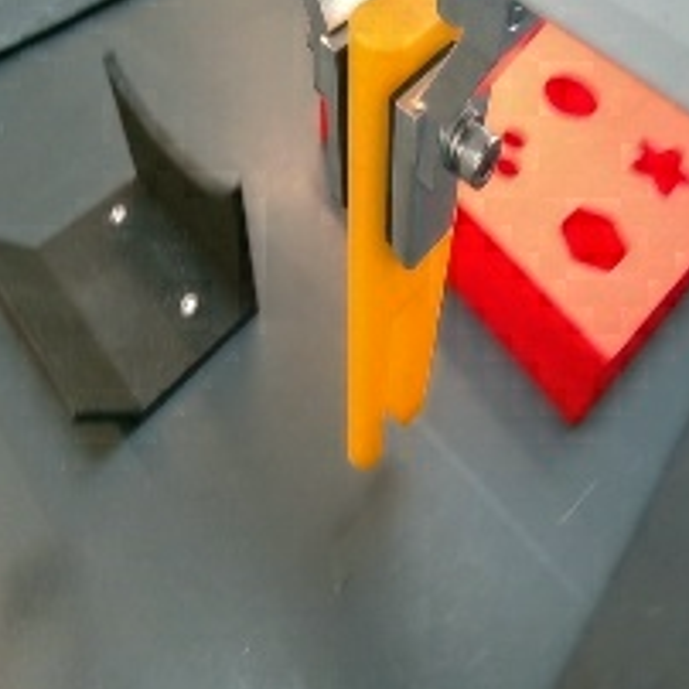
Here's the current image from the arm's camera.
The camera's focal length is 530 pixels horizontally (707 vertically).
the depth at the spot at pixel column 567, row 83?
34.2 centimetres
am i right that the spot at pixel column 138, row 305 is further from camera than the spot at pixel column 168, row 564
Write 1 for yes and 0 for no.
1
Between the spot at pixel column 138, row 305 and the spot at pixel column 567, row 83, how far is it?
29.2 centimetres
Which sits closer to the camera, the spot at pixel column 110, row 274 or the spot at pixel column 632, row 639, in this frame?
the spot at pixel column 632, row 639
